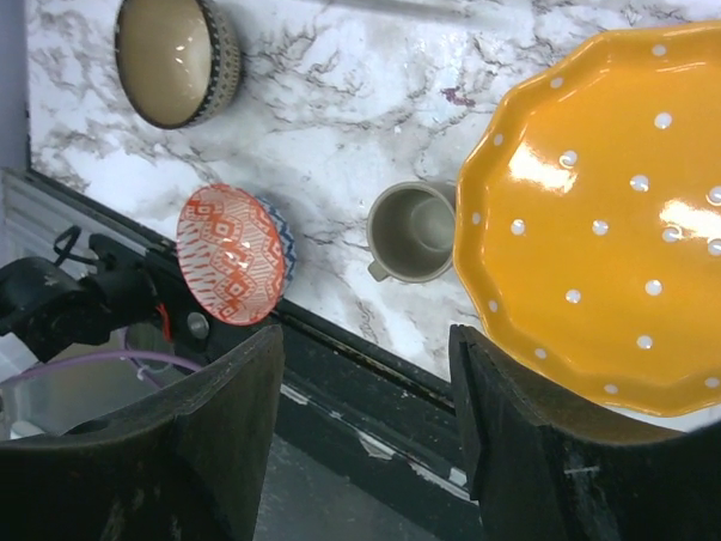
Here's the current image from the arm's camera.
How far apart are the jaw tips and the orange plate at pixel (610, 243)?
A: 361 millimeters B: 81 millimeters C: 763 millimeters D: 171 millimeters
D
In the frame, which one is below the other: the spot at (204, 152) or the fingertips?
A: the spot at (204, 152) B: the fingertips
B
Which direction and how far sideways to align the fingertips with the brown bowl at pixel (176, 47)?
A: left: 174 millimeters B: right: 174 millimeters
A
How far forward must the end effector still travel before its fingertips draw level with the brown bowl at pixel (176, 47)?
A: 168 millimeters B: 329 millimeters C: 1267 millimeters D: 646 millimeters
B
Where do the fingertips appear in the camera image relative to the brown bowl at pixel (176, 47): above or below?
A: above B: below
B
